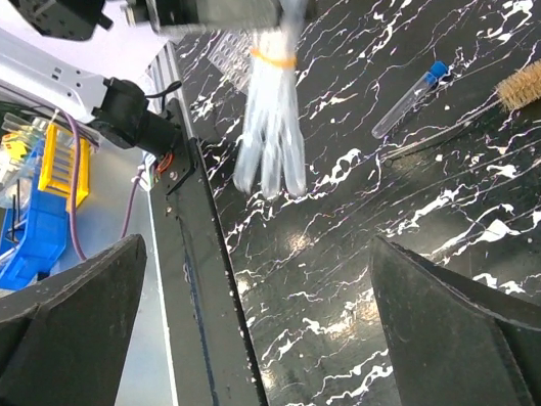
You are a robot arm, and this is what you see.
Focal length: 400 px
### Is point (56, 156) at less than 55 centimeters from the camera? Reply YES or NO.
NO

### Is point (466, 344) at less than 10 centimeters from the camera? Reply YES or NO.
YES

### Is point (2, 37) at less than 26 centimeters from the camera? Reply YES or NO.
NO

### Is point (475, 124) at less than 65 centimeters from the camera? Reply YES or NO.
YES

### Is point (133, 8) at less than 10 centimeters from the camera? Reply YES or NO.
NO

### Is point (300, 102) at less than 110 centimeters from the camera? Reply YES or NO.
YES

